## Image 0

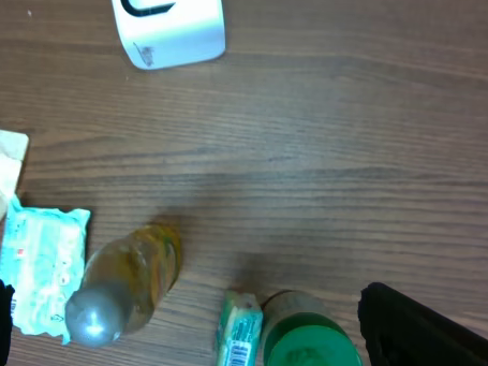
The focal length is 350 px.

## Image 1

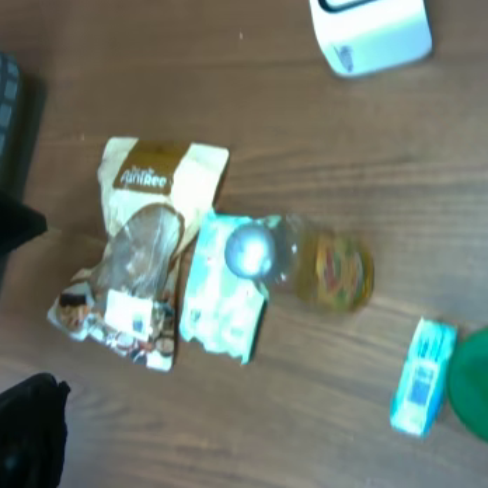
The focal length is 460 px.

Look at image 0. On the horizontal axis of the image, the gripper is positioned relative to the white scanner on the right.
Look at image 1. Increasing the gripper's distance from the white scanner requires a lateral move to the left.
